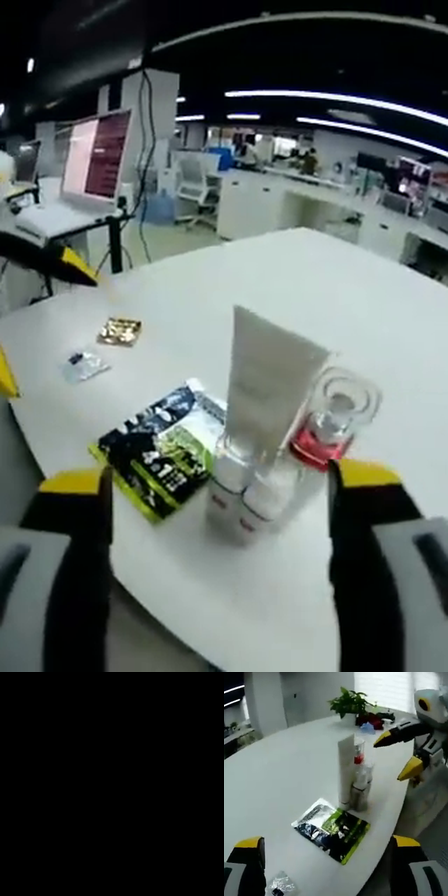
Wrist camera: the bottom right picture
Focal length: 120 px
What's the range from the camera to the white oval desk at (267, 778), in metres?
~0.431 metres.
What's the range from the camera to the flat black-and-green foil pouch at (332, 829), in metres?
~0.266 metres.
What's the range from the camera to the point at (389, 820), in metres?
~0.281 metres.
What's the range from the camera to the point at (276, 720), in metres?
~2.282 metres.
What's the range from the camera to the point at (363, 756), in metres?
~0.268 metres.
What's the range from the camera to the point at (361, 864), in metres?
~0.202 metres.
